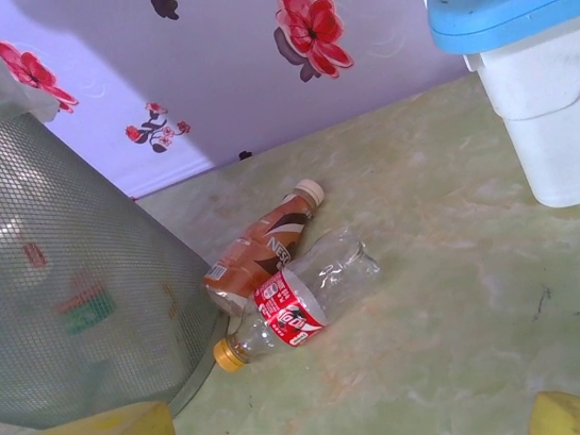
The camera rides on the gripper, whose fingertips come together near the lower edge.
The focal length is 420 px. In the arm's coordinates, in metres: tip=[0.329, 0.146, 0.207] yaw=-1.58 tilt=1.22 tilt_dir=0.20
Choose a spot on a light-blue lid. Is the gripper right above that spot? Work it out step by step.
Light-blue lid: pixel (510, 22)
Spot straight below the gripper: below the image
Offset right in the image ≈ 0.077 m
Offset up in the image ≈ 0.164 m
Image right, in the arm's axes = (cos(yaw), sin(yaw)) = (cos(-1.58), sin(-1.58)) = (-0.009, -1.000)
Image up, in the arm's axes = (-sin(yaw), cos(yaw)) = (1.000, -0.009)
Move = offset right × image right + offset up × image up = 0.077 × (-0.009, -1.000) + 0.164 × (1.000, -0.009) = (0.163, -0.078) m
Goal = tip + move = (0.329, 0.146) + (0.163, -0.078) = (0.492, 0.068) m
Length of the move = √(0.163² + (-0.078)²) = 0.181 m
Lined up (within 0.02 m)? 0.181 ≥ 0.02, so no
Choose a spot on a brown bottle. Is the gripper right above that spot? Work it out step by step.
Brown bottle: pixel (260, 249)
Spot straight below the gripper: below the image
Offset right in the image ≈ -0.170 m
Offset up in the image ≈ 0.237 m
Image right, in the arm's axes = (cos(yaw), sin(yaw)) = (cos(-1.58), sin(-1.58)) = (-0.009, -1.000)
Image up, in the arm's axes = (-sin(yaw), cos(yaw)) = (1.000, -0.009)
Move = offset right × image right + offset up × image up = -0.170 × (-0.009, -1.000) + 0.237 × (1.000, -0.009) = (0.239, 0.168) m
Goal = tip + move = (0.329, 0.146) + (0.239, 0.168) = (0.568, 0.314) m
Length of the move = √(0.239² + 0.168²) = 0.292 m
Lined up (within 0.02 m)? 0.292 ≥ 0.02, so no
